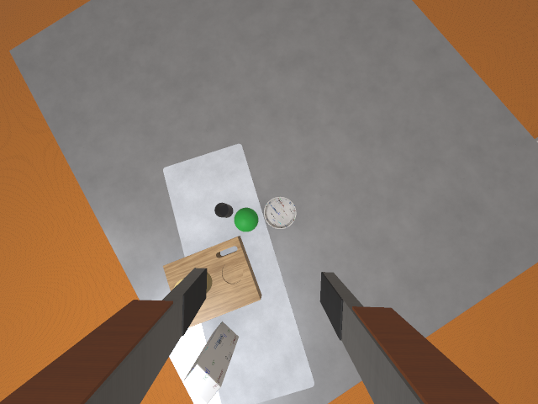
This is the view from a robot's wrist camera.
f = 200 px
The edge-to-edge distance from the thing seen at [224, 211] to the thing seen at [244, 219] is 1.3 cm.
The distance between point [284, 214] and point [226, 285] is 20.8 cm.
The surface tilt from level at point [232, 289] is 0°.
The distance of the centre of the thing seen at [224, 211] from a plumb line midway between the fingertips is 13.9 cm.
